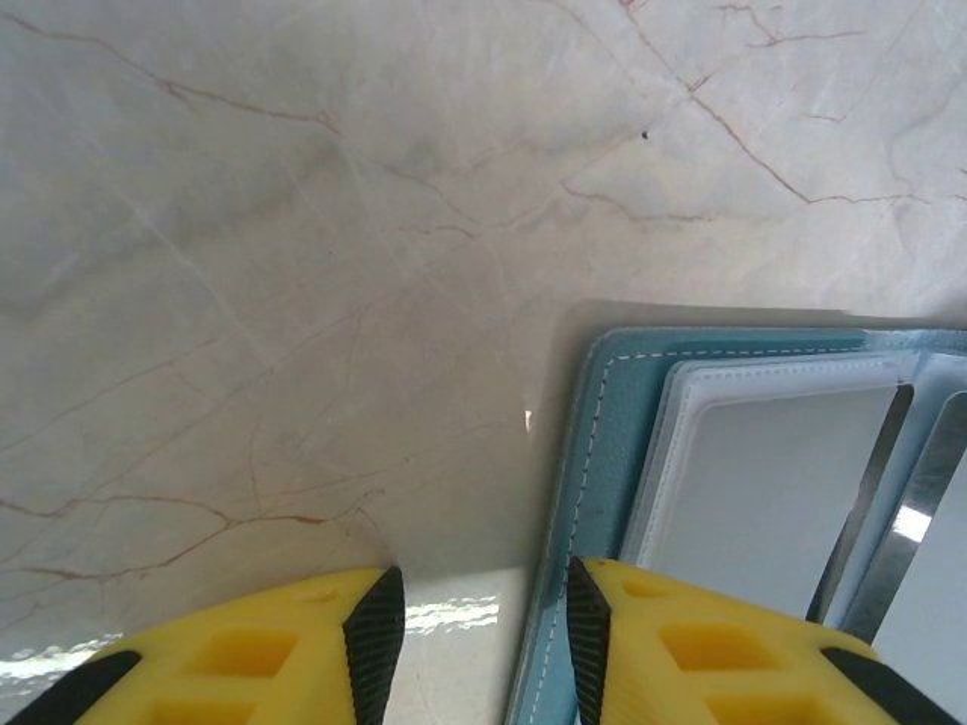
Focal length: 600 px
The arm's lateral step to align the jaws with the holder at (605, 453) is 2 centimetres right.
The holder at (605, 453) lies at roughly 9 centimetres from the camera.
